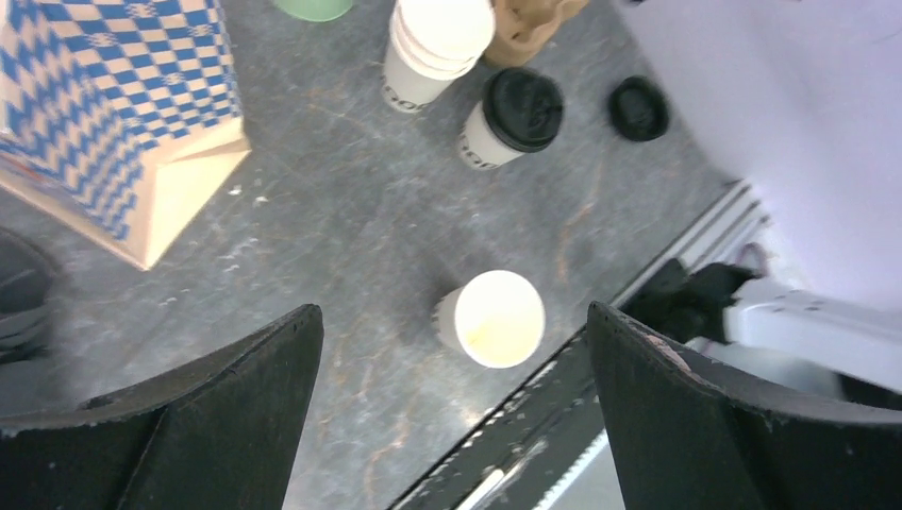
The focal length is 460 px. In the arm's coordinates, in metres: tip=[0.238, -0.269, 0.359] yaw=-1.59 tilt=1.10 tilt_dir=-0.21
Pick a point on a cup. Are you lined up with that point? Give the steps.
Cup: pixel (489, 313)
Going straight down, the gripper lands at: (335, 335)
Gap right in the image: about 0.140 m
Gap up in the image: about 0.020 m
Image right, in the arm's axes = (cos(yaw), sin(yaw)) = (cos(-1.59), sin(-1.59)) = (-0.019, -1.000)
Image up, in the arm's axes = (-sin(yaw), cos(yaw)) = (1.000, -0.019)
Move = gap right * image right + gap up * image up = 0.140 * (-0.019, -1.000) + 0.020 * (1.000, -0.019) = (0.017, -0.140) m
Goal = tip + move = (0.238, -0.269) + (0.017, -0.140) = (0.255, -0.409) m
Length of the move = sqrt(0.017^2 + (-0.140)^2) = 0.141 m
Lined up (within 0.02 m)? 0.141 >= 0.02, so no
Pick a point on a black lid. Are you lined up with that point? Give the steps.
Black lid: pixel (521, 100)
Going straight down, the gripper lands at: (335, 335)
Gap right in the image: about 0.155 m
Gap up in the image: about 0.226 m
Image right, in the arm's axes = (cos(yaw), sin(yaw)) = (cos(-1.59), sin(-1.59)) = (-0.019, -1.000)
Image up, in the arm's axes = (-sin(yaw), cos(yaw)) = (1.000, -0.019)
Move = gap right * image right + gap up * image up = 0.155 * (-0.019, -1.000) + 0.226 * (1.000, -0.019) = (0.223, -0.159) m
Goal = tip + move = (0.238, -0.269) + (0.223, -0.159) = (0.461, -0.428) m
Length of the move = sqrt(0.223^2 + (-0.159)^2) = 0.274 m
Lined up (within 0.02 m)? 0.274 >= 0.02, so no
